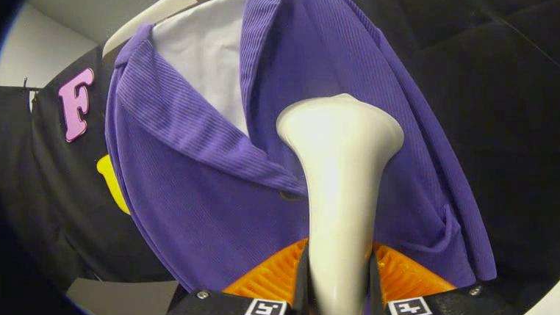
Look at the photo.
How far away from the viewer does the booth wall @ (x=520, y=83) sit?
About 30.1 centimetres
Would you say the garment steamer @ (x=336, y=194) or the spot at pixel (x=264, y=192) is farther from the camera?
The spot at pixel (x=264, y=192)
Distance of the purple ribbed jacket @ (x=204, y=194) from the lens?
About 19.3 centimetres
